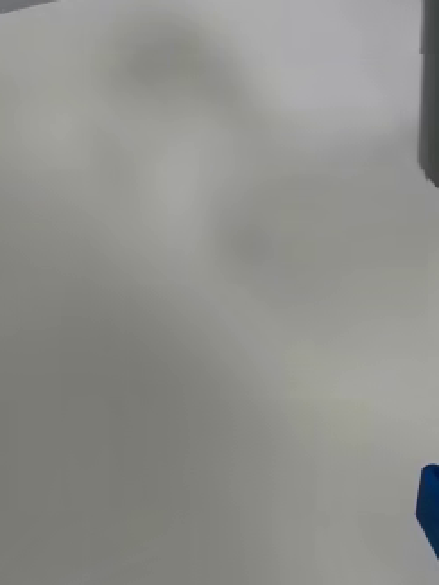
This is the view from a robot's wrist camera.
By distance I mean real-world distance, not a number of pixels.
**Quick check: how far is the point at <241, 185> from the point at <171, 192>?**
2.5 inches.

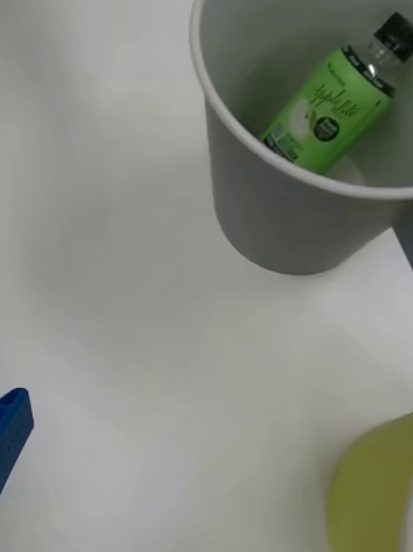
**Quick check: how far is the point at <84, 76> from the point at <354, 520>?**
19.0 inches.

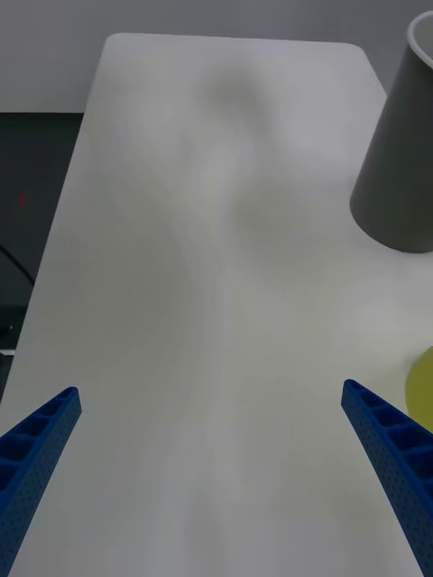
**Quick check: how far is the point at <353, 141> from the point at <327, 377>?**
18.3 inches.

